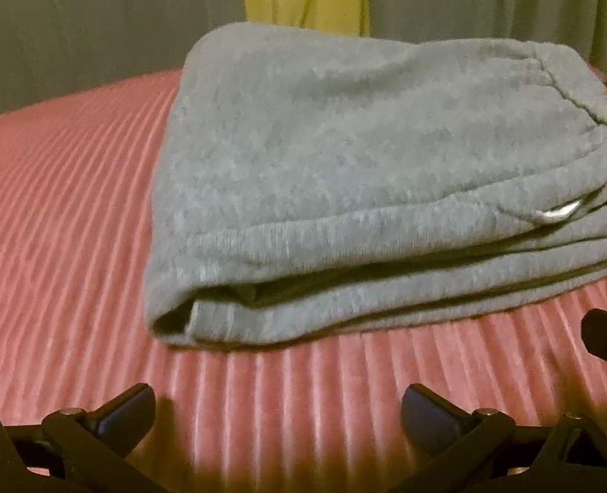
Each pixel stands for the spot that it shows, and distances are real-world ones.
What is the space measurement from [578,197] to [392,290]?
0.348 ft

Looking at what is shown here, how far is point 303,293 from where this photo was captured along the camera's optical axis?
15.4 cm

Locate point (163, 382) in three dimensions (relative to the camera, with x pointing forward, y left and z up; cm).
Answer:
(14.1, 5.3, -5.1)

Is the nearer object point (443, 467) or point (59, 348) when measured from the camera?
point (443, 467)

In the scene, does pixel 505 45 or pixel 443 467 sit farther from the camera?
pixel 505 45

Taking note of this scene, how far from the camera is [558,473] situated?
0.192ft

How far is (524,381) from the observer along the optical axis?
0.141m

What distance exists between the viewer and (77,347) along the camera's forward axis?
0.151 m

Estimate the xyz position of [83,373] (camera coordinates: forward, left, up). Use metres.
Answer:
(0.142, 0.089, -0.050)

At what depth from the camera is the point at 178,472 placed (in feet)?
0.386

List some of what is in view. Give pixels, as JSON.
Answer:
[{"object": "pink ribbed bedspread", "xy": [4, 235]}]

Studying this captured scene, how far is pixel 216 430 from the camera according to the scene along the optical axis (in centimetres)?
12.8

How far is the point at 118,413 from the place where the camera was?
9.7 cm

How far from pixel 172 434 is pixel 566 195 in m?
0.191

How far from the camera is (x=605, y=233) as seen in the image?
6.63 inches

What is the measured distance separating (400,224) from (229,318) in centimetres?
7.0

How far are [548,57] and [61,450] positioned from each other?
317mm

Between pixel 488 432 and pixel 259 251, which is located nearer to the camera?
pixel 488 432
